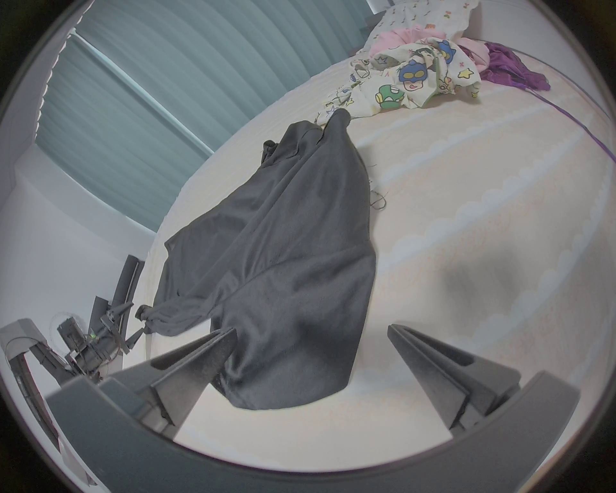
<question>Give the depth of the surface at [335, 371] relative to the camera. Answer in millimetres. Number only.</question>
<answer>94</answer>
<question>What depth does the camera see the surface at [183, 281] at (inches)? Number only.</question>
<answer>10.9</answer>
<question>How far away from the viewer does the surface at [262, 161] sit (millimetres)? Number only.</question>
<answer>287</answer>
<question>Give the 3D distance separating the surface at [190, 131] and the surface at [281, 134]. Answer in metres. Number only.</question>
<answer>1.370</answer>
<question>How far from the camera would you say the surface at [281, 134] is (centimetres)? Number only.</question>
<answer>36.7</answer>
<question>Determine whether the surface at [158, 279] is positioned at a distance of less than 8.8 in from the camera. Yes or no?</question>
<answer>No.</answer>
